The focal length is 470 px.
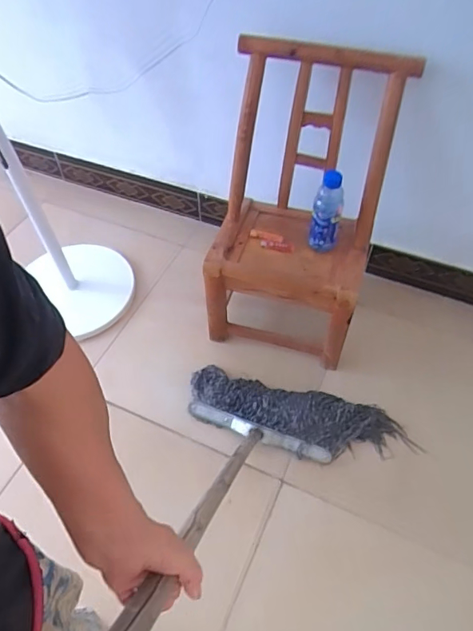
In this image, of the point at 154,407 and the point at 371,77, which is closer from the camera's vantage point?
the point at 371,77

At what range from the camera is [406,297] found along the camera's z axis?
1493mm

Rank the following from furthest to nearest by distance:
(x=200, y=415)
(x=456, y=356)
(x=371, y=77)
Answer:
(x=456, y=356) > (x=200, y=415) > (x=371, y=77)

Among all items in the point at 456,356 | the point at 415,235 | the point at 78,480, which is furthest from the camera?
the point at 415,235

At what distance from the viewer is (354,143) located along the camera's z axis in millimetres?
1134

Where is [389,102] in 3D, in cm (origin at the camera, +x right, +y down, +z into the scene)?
(34.4, -47.9, 105.8)

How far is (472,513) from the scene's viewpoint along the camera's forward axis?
110.5 cm

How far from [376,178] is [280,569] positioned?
3.059 feet

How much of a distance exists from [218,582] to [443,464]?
62.0 cm

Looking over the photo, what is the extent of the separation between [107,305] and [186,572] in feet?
3.73

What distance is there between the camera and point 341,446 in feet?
3.89

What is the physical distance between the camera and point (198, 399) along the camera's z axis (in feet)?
4.08

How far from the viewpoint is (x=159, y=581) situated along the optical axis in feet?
1.38

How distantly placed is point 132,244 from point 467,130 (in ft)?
3.71

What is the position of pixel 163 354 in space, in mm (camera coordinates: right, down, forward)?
(-220, 117, 1416)

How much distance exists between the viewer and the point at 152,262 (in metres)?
1.63

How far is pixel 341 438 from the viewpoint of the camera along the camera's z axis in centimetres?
118.7

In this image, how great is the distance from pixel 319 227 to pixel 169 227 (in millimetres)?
811

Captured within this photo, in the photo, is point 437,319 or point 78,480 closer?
point 78,480

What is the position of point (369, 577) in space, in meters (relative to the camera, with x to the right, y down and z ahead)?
(0.285, 0.561, 1.007)

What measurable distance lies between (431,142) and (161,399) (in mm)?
1095

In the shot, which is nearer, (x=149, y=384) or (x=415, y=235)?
(x=149, y=384)

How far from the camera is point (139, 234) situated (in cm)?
175.8
